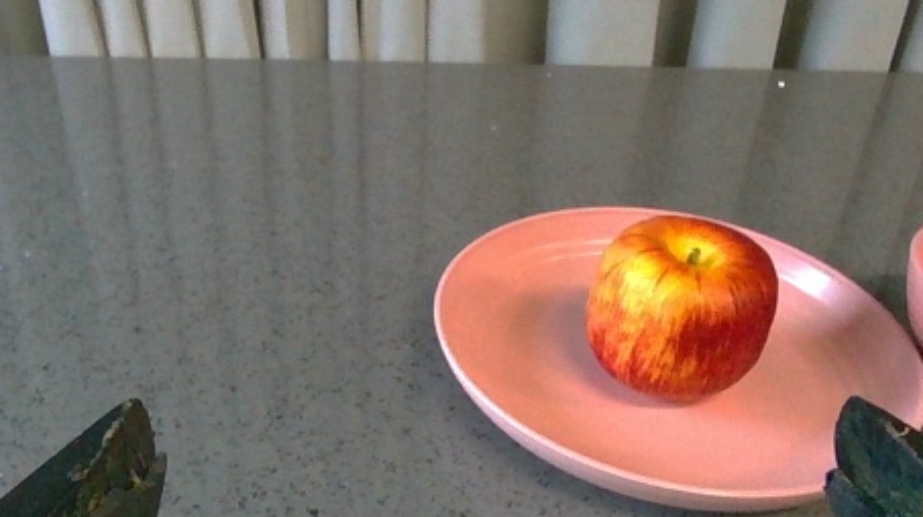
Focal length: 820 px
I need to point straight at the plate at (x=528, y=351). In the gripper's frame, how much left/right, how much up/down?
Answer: Right 1.8 in / down 5.9 in.
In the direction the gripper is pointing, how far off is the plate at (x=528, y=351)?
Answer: ~8.1 in.
